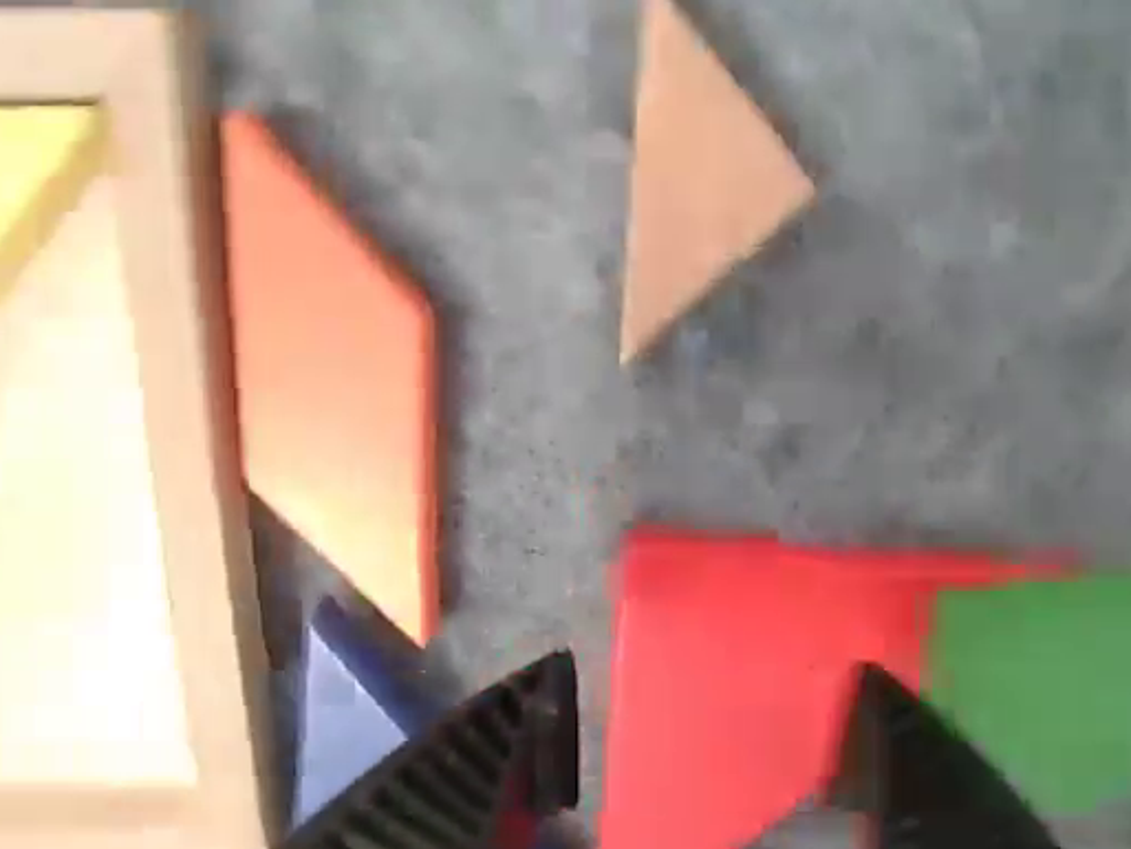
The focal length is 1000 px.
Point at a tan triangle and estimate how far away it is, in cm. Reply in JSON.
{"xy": [717, 181], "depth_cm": 13.3}
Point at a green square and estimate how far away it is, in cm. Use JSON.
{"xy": [1065, 678], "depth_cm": 14.9}
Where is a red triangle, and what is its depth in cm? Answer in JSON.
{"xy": [741, 629], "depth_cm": 14.7}
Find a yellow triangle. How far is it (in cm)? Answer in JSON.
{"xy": [12, 166], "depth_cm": 13.4}
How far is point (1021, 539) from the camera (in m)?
0.149
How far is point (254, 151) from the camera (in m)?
0.132
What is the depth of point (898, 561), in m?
0.147
